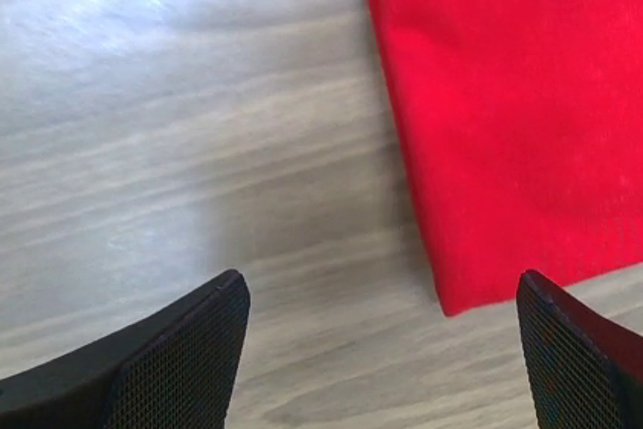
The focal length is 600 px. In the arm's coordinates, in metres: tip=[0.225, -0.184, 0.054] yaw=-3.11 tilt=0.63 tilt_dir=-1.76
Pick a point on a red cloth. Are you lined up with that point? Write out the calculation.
Red cloth: at (633, 28)
Spot straight below the gripper: (362, 233)
Offset right in the image ≈ 0.084 m
Offset up in the image ≈ 0.063 m
Image right, in the arm's axes = (cos(yaw), sin(yaw)) = (cos(-3.11), sin(-3.11)) = (-1.000, -0.032)
Image up, in the arm's axes = (-sin(yaw), cos(yaw)) = (0.032, -1.000)
Move = offset right · image right + offset up · image up = 0.084 · (-1.000, -0.032) + 0.063 · (0.032, -1.000) = (-0.082, -0.066) m
Target = tip + move = (0.225, -0.184) + (-0.082, -0.066) = (0.143, -0.250) m
Distance to move = √((-0.082)² + (-0.066)²) = 0.105 m
Lined up (within 0.02 m)? 0.105 ≥ 0.02, so no
